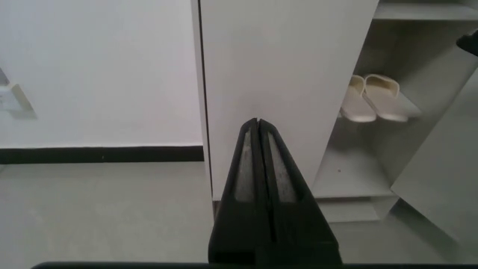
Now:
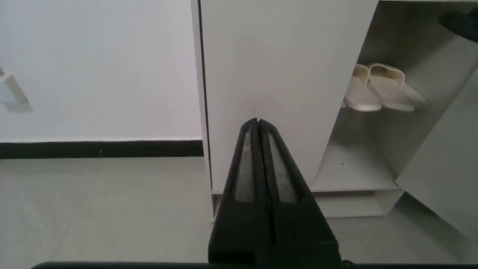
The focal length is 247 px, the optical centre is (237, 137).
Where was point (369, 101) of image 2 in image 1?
[364, 112]
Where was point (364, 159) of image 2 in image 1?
[360, 166]
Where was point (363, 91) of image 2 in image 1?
[359, 102]
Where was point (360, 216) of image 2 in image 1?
[357, 221]
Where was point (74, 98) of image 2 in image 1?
[77, 105]
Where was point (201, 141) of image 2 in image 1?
[201, 146]
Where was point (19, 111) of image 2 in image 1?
[23, 118]
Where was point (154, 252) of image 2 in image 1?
[156, 256]
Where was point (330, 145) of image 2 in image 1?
[328, 150]
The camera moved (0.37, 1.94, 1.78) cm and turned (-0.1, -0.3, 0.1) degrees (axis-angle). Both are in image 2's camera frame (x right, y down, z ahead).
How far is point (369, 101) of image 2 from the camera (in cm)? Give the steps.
Match in image 1: (364, 112)
Lens distortion: small
Corrected for the turn = (364, 112) rotated by (0.1, 0.3, -0.1) degrees = (366, 111)
Disparity in y = 111 − 101 = 10 px
Pixels from centre = 111 − 137 = -26 px
Depth = (focal length × move down − pixels from centre × move ahead) ÷ disparity = (247 × 1.94 − (-26) × 1.78) ÷ 10 = (479.18 − (-46.28)) ÷ 10 = 525.46 ÷ 10 = 52.5 cm
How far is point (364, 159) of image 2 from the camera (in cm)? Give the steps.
Match in image 1: (360, 166)
Lens distortion: small
Corrected for the turn = (360, 166) rotated by (0.1, 0.3, -0.1) degrees = (362, 165)
Disparity in y = 165 − 159 = 6 px, too small to triangulate
Depth ≈ 72.3 cm
